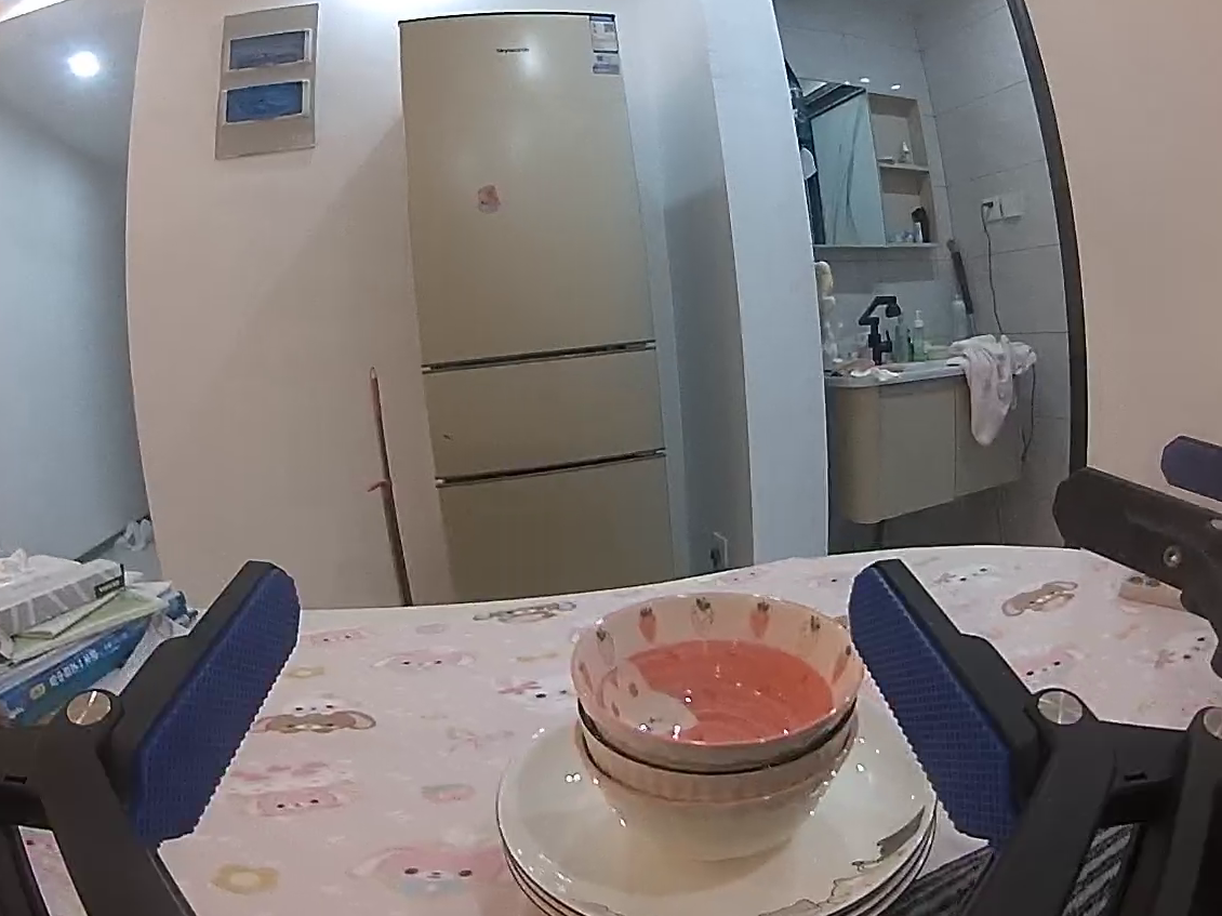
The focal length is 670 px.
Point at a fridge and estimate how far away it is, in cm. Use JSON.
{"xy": [525, 215], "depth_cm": 140.5}
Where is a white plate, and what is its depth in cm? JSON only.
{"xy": [561, 831], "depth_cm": 24.7}
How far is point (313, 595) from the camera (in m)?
1.733
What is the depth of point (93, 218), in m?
2.960
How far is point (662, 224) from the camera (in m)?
2.015
